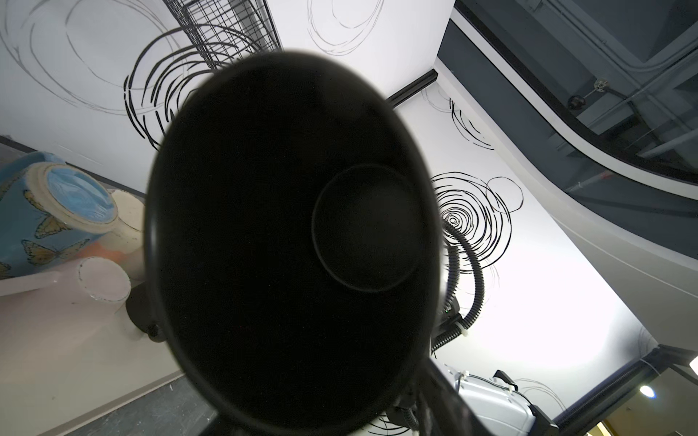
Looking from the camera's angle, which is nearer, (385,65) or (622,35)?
(385,65)

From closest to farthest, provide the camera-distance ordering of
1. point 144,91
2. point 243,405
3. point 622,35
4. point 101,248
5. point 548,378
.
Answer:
point 243,405, point 101,248, point 144,91, point 548,378, point 622,35

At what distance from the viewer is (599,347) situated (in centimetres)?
68.1

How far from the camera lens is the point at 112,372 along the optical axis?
0.306m

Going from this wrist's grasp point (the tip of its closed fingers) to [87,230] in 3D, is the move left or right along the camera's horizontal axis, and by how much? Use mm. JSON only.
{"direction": "left", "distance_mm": 268}

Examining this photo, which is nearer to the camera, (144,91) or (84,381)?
(84,381)

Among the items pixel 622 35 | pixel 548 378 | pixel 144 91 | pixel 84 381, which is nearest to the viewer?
pixel 84 381

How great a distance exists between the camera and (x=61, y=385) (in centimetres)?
25.7

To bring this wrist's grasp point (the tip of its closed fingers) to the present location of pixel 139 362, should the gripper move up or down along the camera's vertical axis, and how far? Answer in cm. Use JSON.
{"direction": "down", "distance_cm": 13.3}

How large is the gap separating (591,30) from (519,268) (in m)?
1.916

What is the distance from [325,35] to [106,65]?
39.5 centimetres

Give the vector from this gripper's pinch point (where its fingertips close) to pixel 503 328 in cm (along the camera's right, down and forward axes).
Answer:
(45.7, 23.8, 61.5)

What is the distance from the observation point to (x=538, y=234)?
29.83 inches

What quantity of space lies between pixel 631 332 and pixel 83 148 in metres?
1.367

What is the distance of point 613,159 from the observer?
1.471 metres

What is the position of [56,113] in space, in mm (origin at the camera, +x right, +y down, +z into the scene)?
(-460, -163, 387)

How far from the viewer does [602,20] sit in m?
1.547

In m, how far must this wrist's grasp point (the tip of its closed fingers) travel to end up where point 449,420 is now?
0.042

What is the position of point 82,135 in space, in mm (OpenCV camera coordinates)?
(-465, -144, 430)

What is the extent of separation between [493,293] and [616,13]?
1.984 m

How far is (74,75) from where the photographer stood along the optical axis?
36.8cm

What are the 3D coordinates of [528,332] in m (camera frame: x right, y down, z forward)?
(0.523, 0.298, 0.702)

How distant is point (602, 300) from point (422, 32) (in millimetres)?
895

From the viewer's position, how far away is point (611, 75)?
5.393 ft

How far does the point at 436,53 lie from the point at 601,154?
1443 mm

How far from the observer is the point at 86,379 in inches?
10.98

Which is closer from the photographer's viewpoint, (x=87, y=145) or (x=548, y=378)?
(x=87, y=145)
